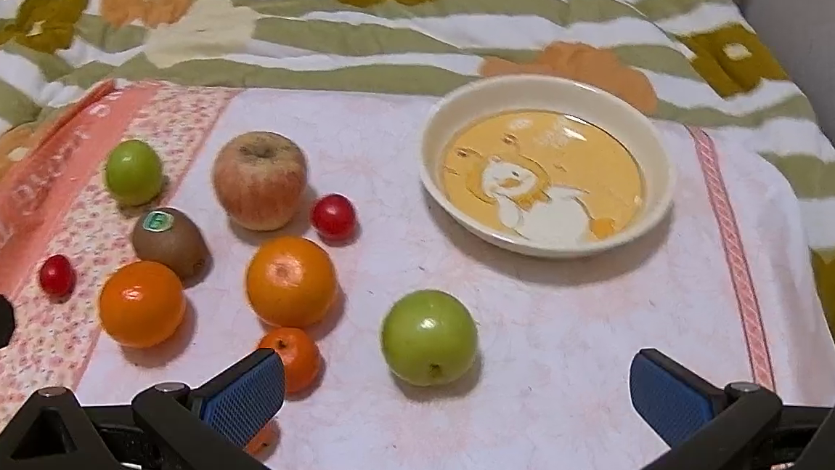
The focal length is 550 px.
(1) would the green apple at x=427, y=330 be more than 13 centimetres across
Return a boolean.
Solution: False
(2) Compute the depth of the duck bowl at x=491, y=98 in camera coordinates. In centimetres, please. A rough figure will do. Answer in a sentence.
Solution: Measured from the camera, the duck bowl at x=491, y=98 is 47 centimetres away.
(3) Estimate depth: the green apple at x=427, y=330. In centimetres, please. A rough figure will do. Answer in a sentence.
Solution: The camera is separated from the green apple at x=427, y=330 by 29 centimetres.
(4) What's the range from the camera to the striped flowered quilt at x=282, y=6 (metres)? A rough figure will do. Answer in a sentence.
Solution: From the lens, the striped flowered quilt at x=282, y=6 is about 0.99 metres away.
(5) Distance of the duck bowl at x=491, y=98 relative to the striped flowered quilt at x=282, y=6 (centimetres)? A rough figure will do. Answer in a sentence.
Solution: From the striped flowered quilt at x=282, y=6 to the duck bowl at x=491, y=98 it is 72 centimetres.
